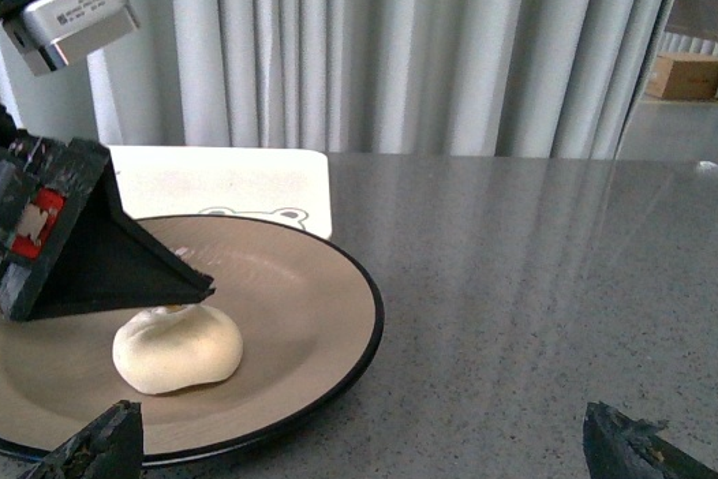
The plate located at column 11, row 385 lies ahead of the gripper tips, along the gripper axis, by 11 centimeters.
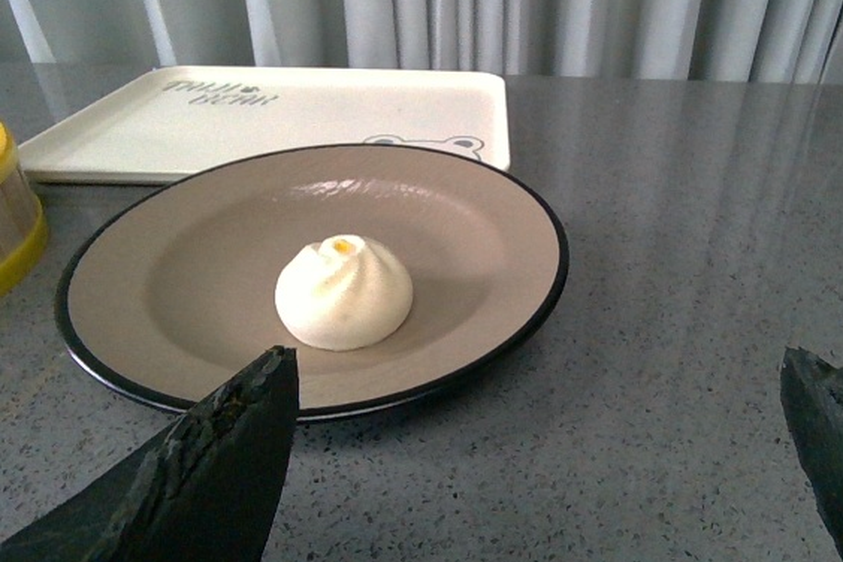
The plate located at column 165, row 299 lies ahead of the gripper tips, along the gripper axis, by 14 centimeters.
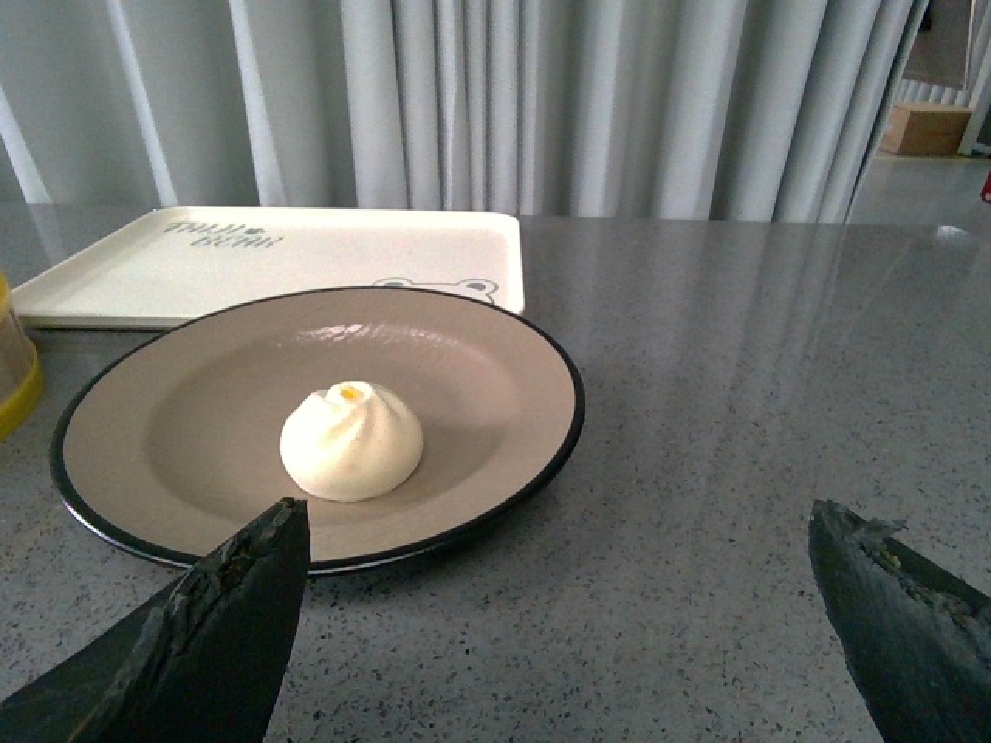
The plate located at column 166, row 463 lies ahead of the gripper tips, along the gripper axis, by 13 centimeters.
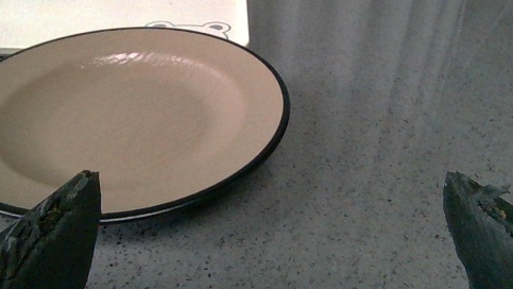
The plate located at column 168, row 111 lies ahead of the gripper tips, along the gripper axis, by 20 centimeters.
